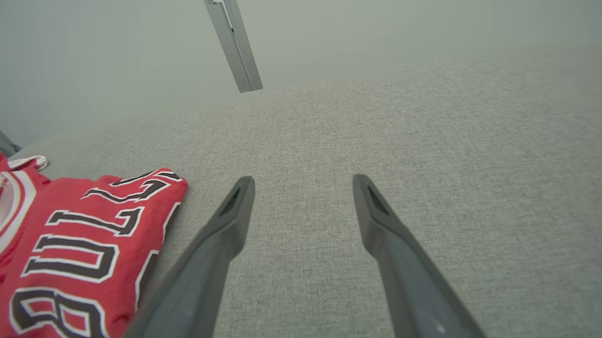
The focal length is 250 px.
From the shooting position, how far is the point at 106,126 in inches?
15.97

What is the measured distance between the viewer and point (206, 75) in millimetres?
683

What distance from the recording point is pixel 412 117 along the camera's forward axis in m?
0.24

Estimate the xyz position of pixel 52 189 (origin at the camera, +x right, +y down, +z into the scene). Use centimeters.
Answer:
(-22.2, 1.8, 20.8)

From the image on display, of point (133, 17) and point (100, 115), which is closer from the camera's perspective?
point (133, 17)

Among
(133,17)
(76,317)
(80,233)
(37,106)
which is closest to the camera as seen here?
(76,317)

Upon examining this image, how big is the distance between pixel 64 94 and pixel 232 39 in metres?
0.60

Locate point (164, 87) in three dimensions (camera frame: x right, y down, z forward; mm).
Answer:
(-406, -242, 714)

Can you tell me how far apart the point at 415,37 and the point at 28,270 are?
2.423ft

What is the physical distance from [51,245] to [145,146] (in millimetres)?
182

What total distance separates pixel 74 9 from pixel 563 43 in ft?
3.24

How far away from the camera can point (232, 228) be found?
3.16 inches

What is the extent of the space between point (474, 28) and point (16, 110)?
141.7 centimetres

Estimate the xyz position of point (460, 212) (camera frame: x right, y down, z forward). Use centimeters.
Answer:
(10.3, 2.8, 16.3)

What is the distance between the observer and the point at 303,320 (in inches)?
5.34

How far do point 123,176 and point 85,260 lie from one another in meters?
0.15

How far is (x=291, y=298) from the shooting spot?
144 millimetres

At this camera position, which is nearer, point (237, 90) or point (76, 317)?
point (76, 317)

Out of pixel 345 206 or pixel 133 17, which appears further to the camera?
pixel 133 17

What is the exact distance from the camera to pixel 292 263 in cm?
15.8

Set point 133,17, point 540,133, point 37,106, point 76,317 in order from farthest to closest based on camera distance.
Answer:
point 37,106 > point 133,17 > point 540,133 > point 76,317

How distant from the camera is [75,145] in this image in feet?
1.20

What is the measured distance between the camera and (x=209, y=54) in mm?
645
